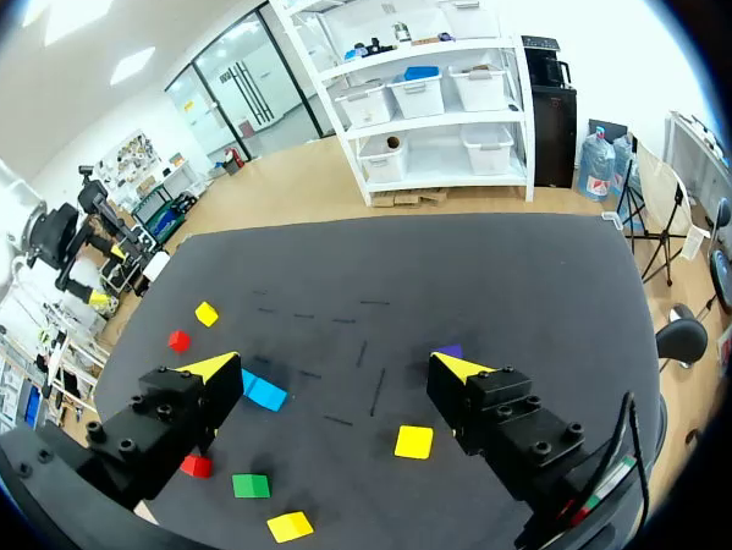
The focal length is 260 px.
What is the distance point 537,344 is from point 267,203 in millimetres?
2599

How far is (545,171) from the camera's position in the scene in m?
1.245

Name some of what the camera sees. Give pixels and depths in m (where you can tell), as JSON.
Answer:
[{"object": "yellow cube", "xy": [412, 441], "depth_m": 0.194}, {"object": "purple cube", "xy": [452, 350]}]

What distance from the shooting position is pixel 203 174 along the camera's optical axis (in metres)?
3.785

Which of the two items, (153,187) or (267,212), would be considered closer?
(267,212)

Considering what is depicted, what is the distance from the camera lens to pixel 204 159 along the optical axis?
370.7 centimetres

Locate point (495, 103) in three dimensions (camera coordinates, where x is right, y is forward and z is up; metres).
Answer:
(0.685, 0.981, 0.861)

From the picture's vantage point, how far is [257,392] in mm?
273

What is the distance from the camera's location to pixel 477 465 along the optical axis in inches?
7.13

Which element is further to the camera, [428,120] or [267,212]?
[267,212]

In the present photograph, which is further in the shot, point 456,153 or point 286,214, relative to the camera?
point 286,214

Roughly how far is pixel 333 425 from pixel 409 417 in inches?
3.39

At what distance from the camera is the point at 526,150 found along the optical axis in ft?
3.710

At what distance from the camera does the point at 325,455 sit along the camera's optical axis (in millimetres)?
231

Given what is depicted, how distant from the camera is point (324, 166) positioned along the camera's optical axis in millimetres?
2530

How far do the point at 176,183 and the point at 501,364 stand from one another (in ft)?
16.162

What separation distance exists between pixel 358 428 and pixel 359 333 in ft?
0.400

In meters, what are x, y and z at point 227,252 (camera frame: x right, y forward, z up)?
(-0.340, 0.574, 0.055)
